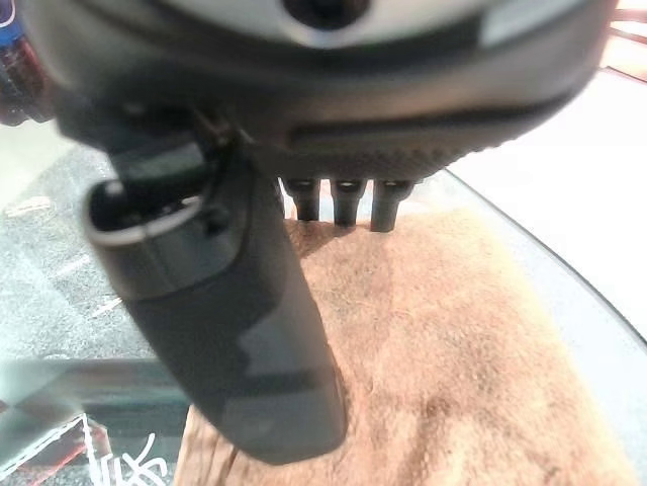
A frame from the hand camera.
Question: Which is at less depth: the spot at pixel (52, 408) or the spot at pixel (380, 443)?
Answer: The spot at pixel (380, 443).

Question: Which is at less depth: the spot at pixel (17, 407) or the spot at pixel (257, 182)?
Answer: The spot at pixel (257, 182).

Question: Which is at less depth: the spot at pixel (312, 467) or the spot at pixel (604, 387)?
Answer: The spot at pixel (312, 467).

